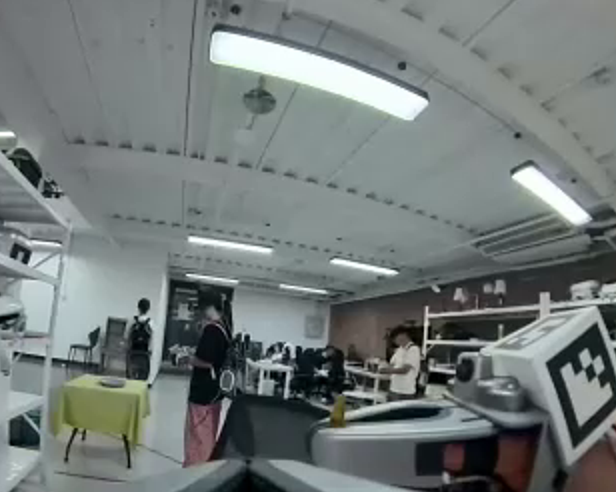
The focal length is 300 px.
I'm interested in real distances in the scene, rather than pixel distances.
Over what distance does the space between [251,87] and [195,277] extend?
3180 mm

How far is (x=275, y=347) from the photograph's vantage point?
451.6cm

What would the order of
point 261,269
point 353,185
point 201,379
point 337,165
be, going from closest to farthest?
point 201,379 → point 337,165 → point 353,185 → point 261,269

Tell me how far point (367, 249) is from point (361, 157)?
2240 millimetres

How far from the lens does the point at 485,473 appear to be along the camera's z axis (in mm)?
134

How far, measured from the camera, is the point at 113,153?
2602 mm

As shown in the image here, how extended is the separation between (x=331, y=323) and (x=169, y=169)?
3528 mm

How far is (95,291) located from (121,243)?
2.891ft

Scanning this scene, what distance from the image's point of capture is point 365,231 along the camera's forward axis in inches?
173.14

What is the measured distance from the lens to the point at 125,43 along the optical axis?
1.585 meters

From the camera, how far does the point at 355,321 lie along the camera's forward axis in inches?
198.99

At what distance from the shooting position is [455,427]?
5.82 inches

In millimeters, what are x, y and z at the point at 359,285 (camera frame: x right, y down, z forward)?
(828, 611, 4948)

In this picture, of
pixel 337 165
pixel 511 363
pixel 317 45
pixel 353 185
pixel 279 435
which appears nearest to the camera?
pixel 511 363

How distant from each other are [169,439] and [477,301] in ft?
14.261

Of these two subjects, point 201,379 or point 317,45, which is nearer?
point 317,45

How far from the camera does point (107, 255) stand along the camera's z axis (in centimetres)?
413.0

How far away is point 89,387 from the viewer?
1.724m

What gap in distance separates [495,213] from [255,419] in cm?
370.8

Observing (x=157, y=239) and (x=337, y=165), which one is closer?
(x=337, y=165)

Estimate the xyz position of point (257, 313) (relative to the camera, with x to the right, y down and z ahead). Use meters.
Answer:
(-0.783, 1.043, 4.633)

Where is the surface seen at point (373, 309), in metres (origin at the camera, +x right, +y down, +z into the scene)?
(1.112, 1.029, 5.107)

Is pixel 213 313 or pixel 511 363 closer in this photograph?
pixel 511 363
